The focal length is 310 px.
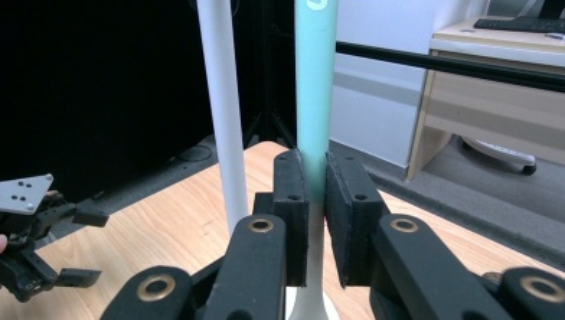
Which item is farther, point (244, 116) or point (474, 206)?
point (244, 116)

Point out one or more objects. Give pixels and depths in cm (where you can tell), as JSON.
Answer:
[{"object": "pole", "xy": [222, 91], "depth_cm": 19.6}, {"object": "wooden desk", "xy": [513, 91]}, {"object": "teal handle", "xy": [314, 75], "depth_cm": 8.7}]

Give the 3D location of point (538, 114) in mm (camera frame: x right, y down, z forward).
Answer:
(944, -167, 1131)

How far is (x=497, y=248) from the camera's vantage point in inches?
18.53

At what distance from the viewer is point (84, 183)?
141.4 centimetres

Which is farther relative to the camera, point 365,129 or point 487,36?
point 365,129

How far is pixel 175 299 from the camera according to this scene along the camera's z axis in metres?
0.05

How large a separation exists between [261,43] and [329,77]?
148.5cm

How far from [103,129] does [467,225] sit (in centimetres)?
163.0

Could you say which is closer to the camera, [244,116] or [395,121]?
[395,121]

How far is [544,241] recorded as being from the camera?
1221 millimetres

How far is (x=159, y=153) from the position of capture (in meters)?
1.65

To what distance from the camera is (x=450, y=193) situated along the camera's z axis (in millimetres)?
1494

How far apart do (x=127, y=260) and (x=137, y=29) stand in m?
1.16

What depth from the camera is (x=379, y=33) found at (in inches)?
55.44

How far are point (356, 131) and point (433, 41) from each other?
1.989ft

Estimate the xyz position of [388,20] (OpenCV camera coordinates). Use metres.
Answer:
(0.466, -0.611, 1.356)

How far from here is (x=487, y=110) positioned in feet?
4.07
